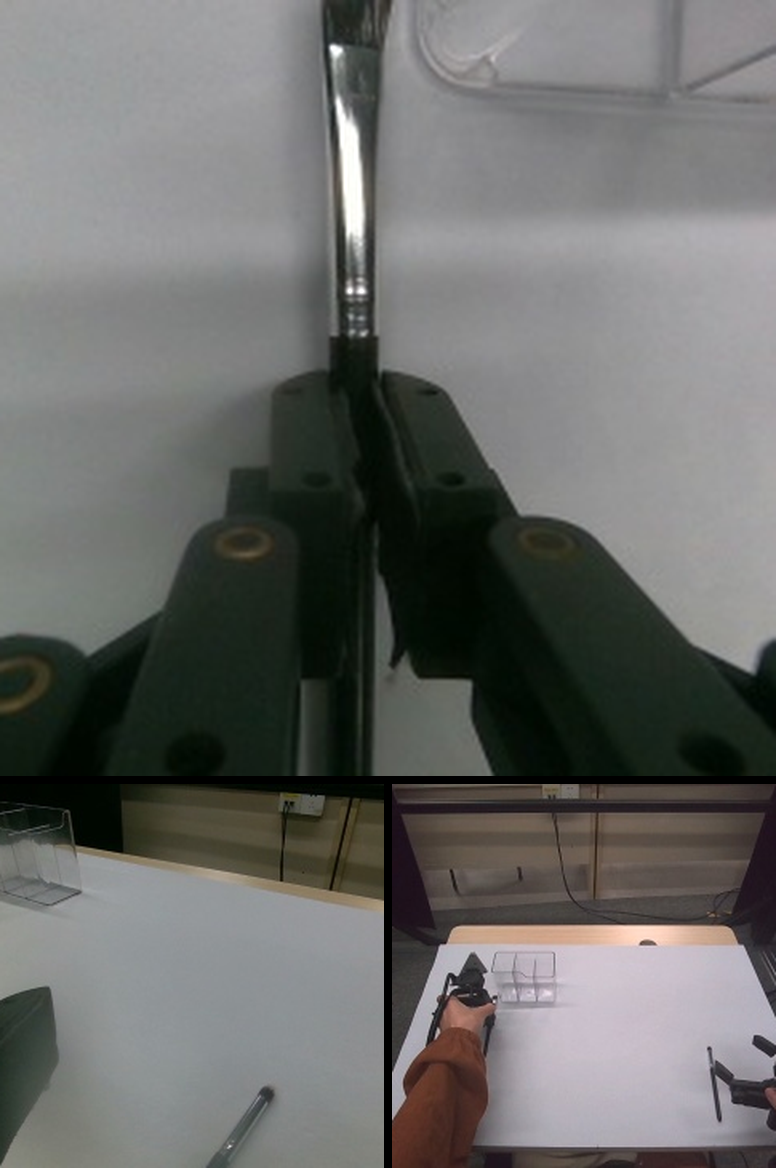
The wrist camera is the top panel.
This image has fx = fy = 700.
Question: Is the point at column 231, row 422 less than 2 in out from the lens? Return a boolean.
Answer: False

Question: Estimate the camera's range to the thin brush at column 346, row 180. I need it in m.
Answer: 0.106

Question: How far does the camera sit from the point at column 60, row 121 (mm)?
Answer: 96

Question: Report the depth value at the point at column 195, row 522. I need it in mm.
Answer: 107

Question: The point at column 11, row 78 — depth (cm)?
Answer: 9.3

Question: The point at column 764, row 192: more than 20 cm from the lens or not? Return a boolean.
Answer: False

